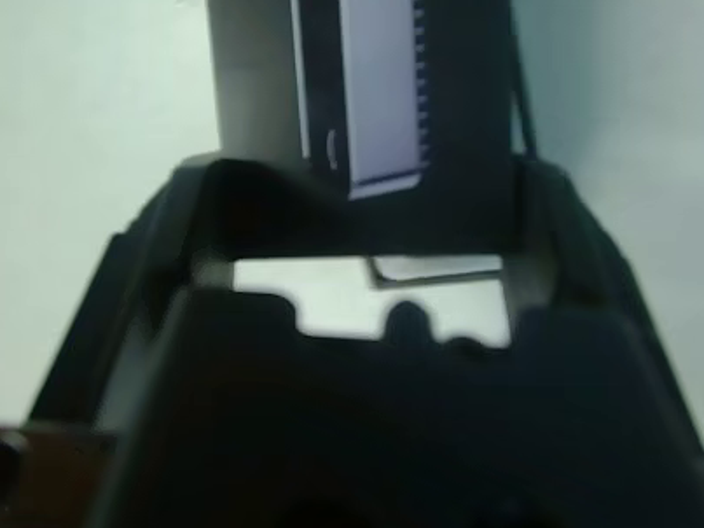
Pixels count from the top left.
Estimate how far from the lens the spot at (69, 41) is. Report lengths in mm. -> 172
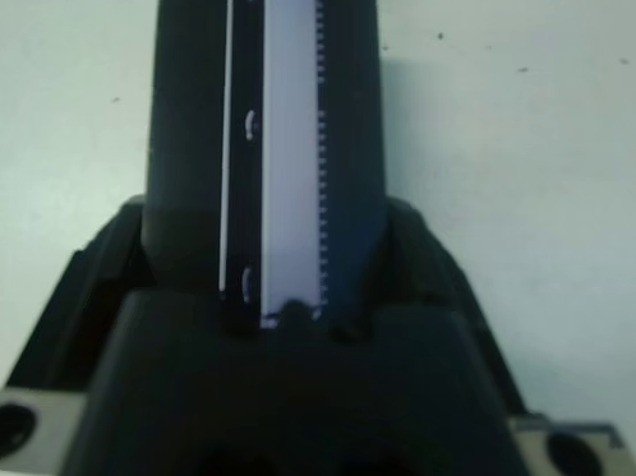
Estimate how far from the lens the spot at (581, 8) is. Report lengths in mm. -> 144
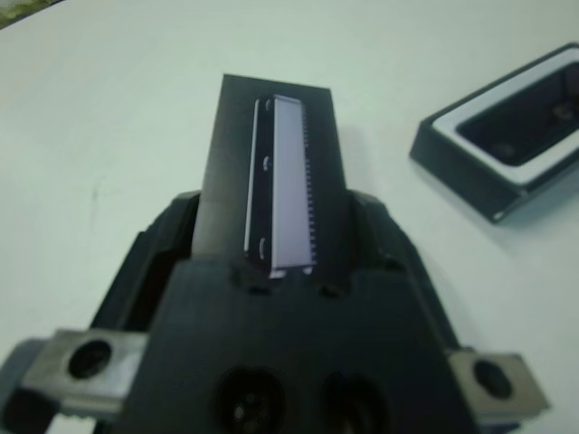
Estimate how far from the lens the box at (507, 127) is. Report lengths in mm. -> 110
